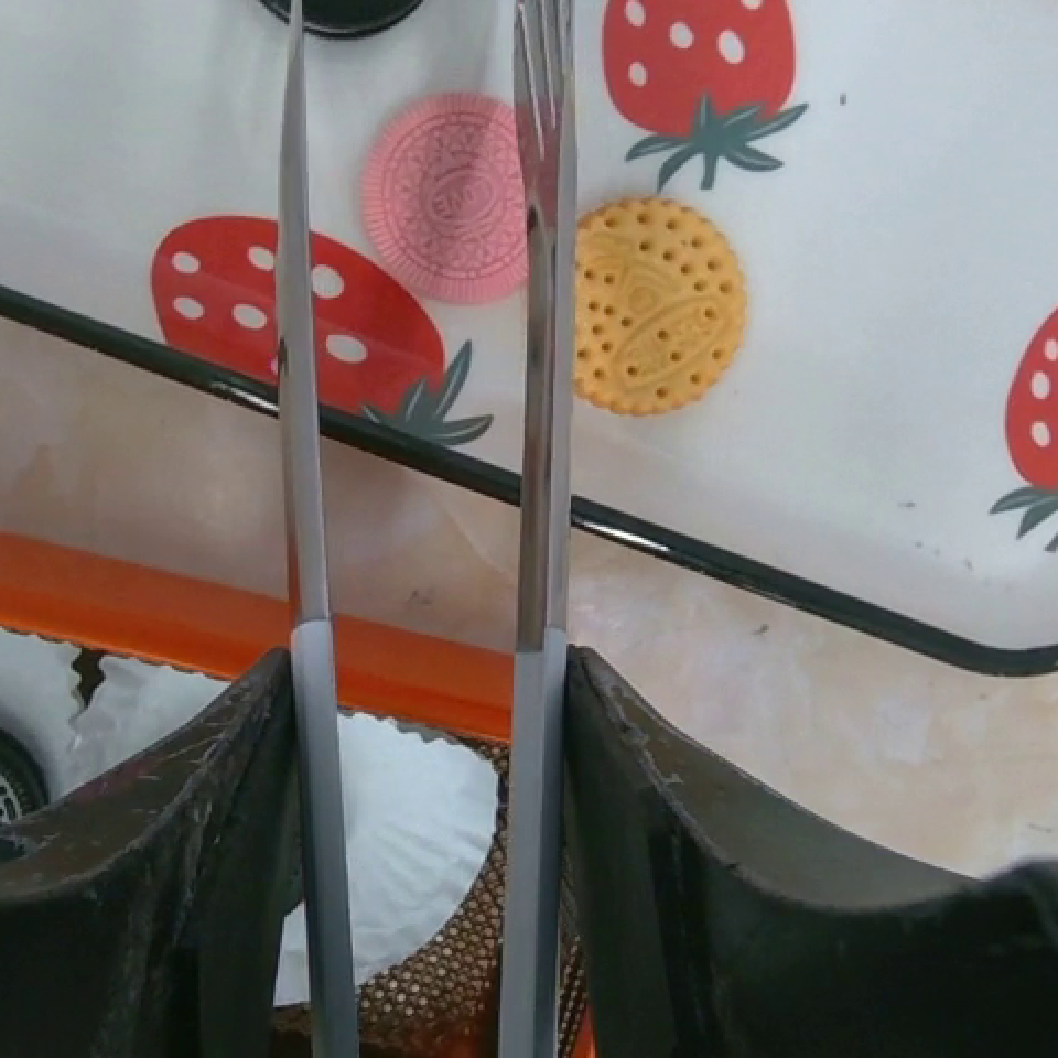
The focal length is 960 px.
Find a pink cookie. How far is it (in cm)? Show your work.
Position in the image: (444, 192)
Edges: (439, 96), (446, 301)
Size in the image = √((446 - 439)² + (301 - 96)²) = 205 px
Physical size ≈ 4.5 cm
Depth = focal length × physical size / size in the image = 960 × 4.5 / 205 = 21.1 cm
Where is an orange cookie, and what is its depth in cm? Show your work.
Position in the image: (657, 265)
Edges: (659, 199), (659, 411)
Size in the image = 411 - 199 = 212 px
Physical size ≈ 4.7 cm
Depth = focal length × physical size / size in the image = 960 × 4.7 / 212 = 21.3 cm
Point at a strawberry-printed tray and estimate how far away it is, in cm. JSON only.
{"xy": [1021, 203], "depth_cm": 23.2}
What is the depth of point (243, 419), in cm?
21.9
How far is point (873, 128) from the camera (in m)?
0.23
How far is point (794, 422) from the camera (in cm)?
23.2
